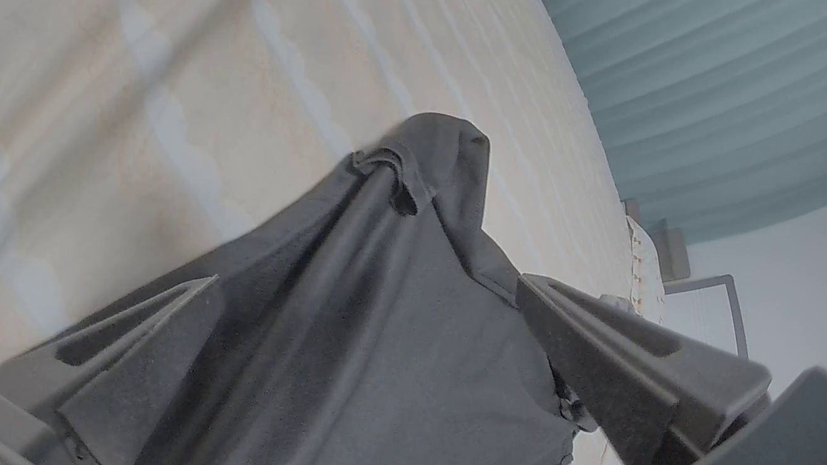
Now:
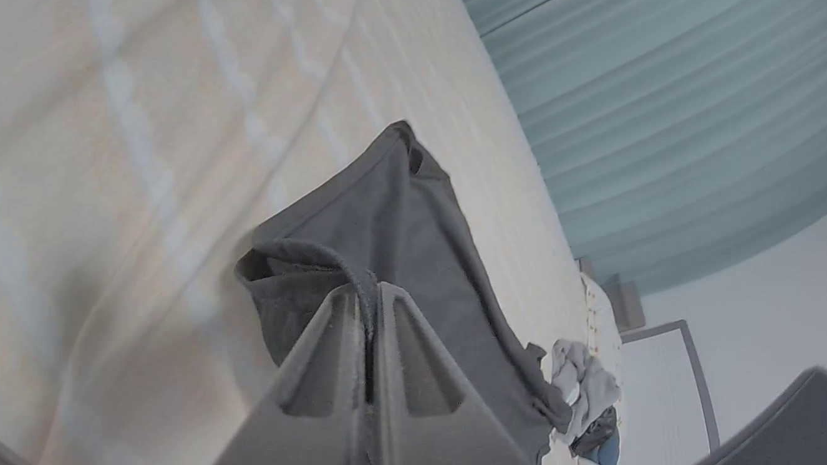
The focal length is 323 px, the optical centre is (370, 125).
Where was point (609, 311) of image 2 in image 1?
[654, 260]
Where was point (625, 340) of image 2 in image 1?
[668, 291]
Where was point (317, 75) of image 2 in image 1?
out of view
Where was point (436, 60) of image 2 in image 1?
out of view
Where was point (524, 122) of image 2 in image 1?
[568, 50]
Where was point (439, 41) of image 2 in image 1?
out of view
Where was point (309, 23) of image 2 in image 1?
out of view
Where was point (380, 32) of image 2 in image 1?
out of view
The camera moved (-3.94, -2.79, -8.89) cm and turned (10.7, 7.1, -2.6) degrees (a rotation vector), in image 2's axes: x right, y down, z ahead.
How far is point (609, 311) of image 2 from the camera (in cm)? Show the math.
Same point in image 1: (654, 260)
Lens distortion: too large to triangulate
Depth: about 103.5 cm
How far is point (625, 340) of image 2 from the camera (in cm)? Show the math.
Same point in image 1: (668, 291)
Lens distortion: too large to triangulate
Depth: about 113.0 cm
